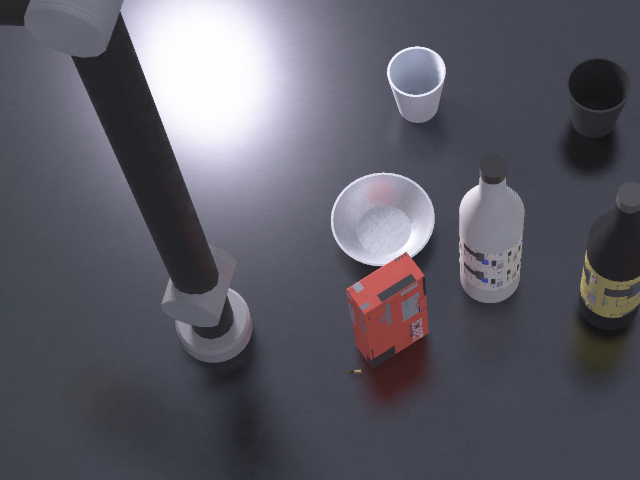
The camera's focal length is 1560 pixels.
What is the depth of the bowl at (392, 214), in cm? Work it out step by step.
Physical size ≈ 13.1 cm
Endpoints: (333, 232), (431, 204)
Apparent size = sqrt((431 - 333)^2 + (232 - 204)^2) = 102 px
Distance from the camera = focal length * physical size / apparent size = 1560 * 13.1 / 102 = 200.4 cm
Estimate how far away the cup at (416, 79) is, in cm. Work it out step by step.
Physical size ≈ 10.2 cm
Endpoints: (416, 47), (416, 122)
Apparent size = 122 - 47 = 75 px
Distance from the camera = focal length * physical size / apparent size = 1560 * 10.2 / 75 = 212.2 cm
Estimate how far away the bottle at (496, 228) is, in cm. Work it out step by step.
Physical size ≈ 7.3 cm
Endpoints: (459, 228), (522, 228)
Apparent size = 522 - 459 = 63 px
Distance from the camera = focal length * physical size / apparent size = 1560 * 7.3 / 63 = 180.8 cm
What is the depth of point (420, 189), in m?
2.015
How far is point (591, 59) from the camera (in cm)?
201.4
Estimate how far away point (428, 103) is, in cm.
204.3
